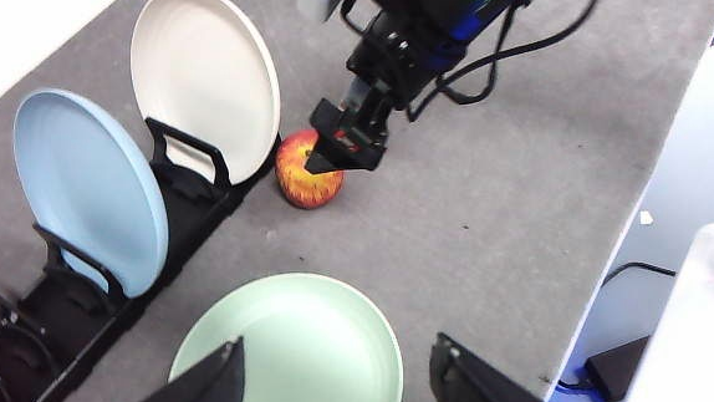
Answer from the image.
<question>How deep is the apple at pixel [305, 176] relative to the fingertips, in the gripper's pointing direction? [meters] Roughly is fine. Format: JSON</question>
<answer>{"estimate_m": 0.42}</answer>
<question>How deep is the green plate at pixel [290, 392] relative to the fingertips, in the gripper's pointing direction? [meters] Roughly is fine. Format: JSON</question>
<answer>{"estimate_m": 0.30}</answer>
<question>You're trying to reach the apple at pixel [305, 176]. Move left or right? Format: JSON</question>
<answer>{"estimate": "left"}</answer>
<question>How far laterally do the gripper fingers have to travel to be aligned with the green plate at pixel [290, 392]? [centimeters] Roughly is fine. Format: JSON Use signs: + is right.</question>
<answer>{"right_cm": -4}</answer>
